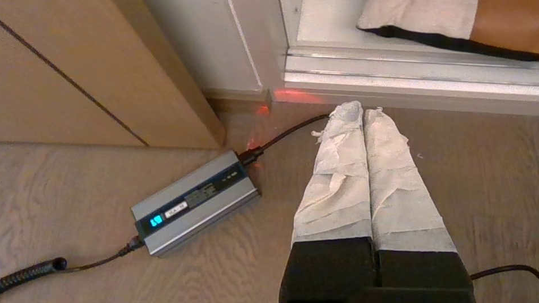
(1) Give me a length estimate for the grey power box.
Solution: 212 mm.
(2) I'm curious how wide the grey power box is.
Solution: 102 mm.
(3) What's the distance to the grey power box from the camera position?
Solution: 674 mm.
